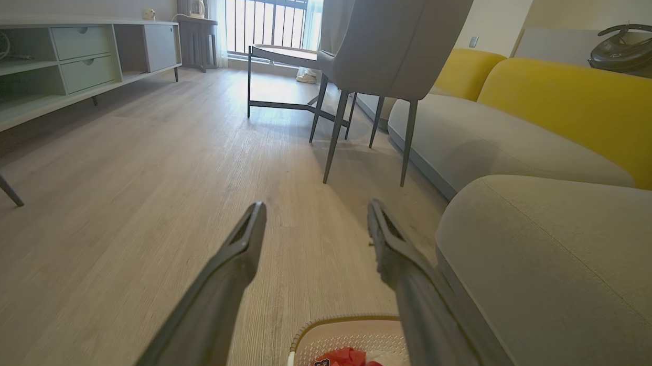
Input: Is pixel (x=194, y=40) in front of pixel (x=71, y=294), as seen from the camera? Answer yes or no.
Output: no
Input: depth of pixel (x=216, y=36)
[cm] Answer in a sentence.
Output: The range from the camera to pixel (x=216, y=36) is 327.0 cm.
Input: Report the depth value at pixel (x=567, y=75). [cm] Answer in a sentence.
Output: The photo places pixel (x=567, y=75) at a depth of 130.7 cm.
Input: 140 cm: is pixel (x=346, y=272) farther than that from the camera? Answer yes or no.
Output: no
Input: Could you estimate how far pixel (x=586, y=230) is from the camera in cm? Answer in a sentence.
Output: From the viewpoint of this photo, pixel (x=586, y=230) is 45.8 cm away.
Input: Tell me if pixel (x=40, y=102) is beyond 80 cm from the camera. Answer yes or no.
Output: yes
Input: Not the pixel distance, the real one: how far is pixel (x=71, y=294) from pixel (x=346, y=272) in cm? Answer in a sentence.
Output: Taking depth into account, pixel (x=71, y=294) and pixel (x=346, y=272) are 69.7 cm apart.
